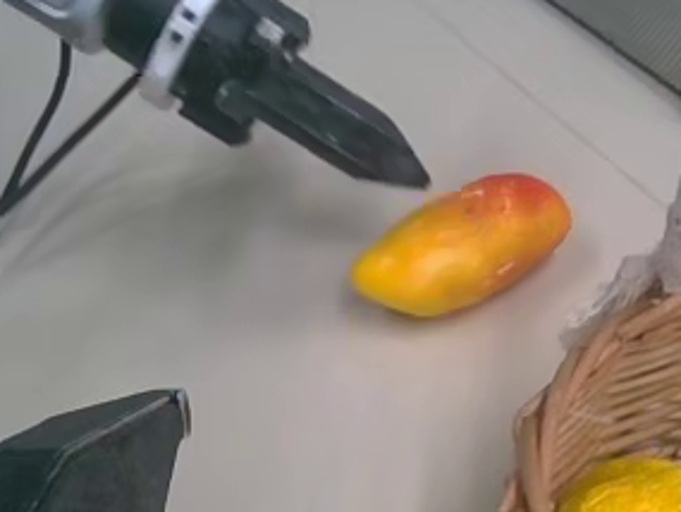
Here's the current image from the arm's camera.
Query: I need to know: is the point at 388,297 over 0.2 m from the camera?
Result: Yes.
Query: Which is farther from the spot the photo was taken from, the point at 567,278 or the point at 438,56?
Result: point at 438,56
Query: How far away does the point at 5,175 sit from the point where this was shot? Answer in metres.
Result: 0.503
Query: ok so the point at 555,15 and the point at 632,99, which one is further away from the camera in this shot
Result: point at 555,15
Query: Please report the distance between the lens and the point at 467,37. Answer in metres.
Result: 0.633
